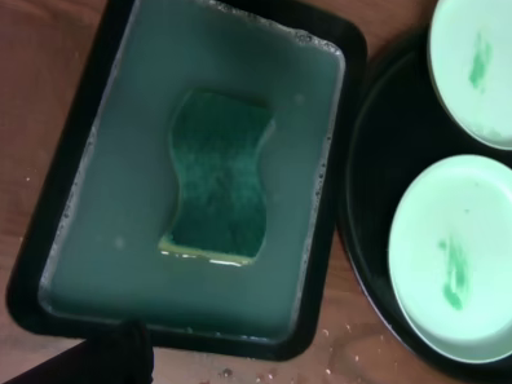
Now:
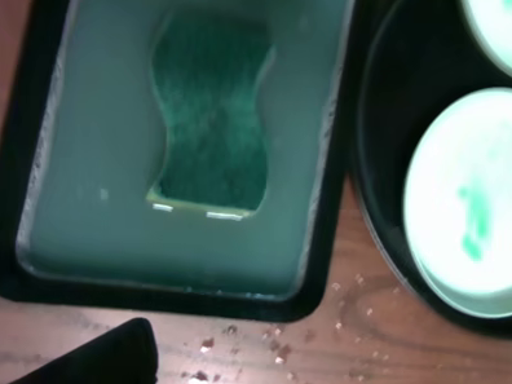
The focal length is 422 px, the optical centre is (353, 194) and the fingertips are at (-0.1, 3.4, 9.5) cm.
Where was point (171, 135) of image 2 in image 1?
[183, 191]
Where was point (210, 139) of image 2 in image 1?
[217, 194]
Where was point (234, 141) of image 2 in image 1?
[238, 197]
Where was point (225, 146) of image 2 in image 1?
[230, 201]
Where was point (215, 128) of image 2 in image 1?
[222, 185]
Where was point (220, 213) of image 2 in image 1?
[221, 261]
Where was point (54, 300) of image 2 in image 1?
[70, 334]
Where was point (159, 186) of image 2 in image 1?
[171, 235]
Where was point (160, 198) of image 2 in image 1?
[171, 245]
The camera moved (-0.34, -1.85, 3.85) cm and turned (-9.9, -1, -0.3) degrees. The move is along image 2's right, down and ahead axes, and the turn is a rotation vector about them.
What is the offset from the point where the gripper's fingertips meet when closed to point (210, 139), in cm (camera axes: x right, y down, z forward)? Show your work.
Match in image 1: (217, 194)
Lens distortion: small
Without the rotation = (217, 194) rotated by (9.9, 1, 0.3) degrees = (223, 120)
Parallax in y = 120 − 139 = -19 px
Pixels from centre = 120 − 194 = -74 px
Depth = (focal length × move down − pixels from centre × move ahead) ÷ parallax = (422 × (-1.85) − (-74) × 3.85) ÷ (-19) = (-780.7 − (-284.9)) ÷ (-19) = -495.8 ÷ (-19) = 26.1 cm
Right of the camera = (x − centre x) × depth ÷ focal length = (210 − 353) × 26.1 ÷ 422 = -8.8 cm
Down from the camera = (y − centre y) × depth ÷ focal length = (139 − 194) × 26.1 ÷ 422 = -3.4 cm
From the fingertips = (right, down, depth) − fingertips = (-8.8, -3.4, 26.1) − (-0.1, 3.4, 9.5) = (-8.7, -6.8, 16.6) cm
Between the fingers? no
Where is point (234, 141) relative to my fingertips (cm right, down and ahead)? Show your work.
Match in image 1: (238, 197)
Lens distortion: small
Without the rotation = (238, 197) rotated by (9.9, 1, 0.3) degrees = (245, 123)
Parallax in y = 123 − 141 = -18 px
Pixels from centre = 123 − 194 = -71 px
Depth = (focal length × move down − pixels from centre × move ahead) ÷ parallax = (422 × (-1.85) − (-71) × 3.85) ÷ (-18) = (-780.7 − (-273.35)) ÷ (-18) = -507.35 ÷ (-18) = 28.2 cm
Right of the camera = (x − centre x) × depth ÷ focal length = (234 − 353) × 28.2 ÷ 422 = -8.0 cm
Down from the camera = (y − centre y) × depth ÷ focal length = (141 − 194) × 28.2 ÷ 422 = -3.5 cm
From the fingertips = (right, down, depth) − fingertips = (-8.0, -3.5, 28.2) − (-0.1, 3.4, 9.5) = (-7.9, -6.9, 18.7) cm
Between the fingers? no
